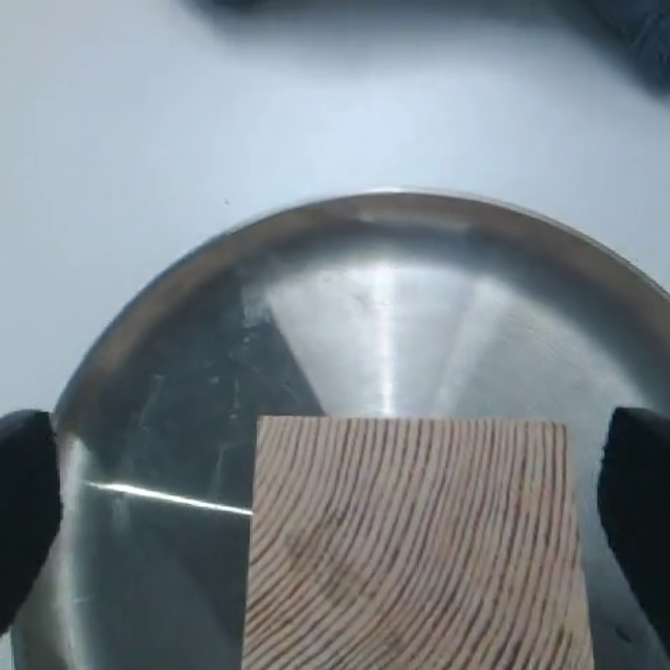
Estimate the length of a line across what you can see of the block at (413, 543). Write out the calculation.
Real span ≈ 7.7 cm
Endpoints: (250, 543), (577, 543)
Span in the image = 577 − 250 = 327 px
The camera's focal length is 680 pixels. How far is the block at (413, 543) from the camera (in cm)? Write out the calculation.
Depth = focal length × real span / span in the image = 680 × 7.7 / 327 = 16.0 cm
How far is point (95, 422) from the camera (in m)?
0.260
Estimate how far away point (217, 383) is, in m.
0.267
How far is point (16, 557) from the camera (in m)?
0.107
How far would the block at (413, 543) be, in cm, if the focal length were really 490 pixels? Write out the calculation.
Depth = focal length × real span / span in the image = 490 × 7.7 / 327 = 11.5 cm
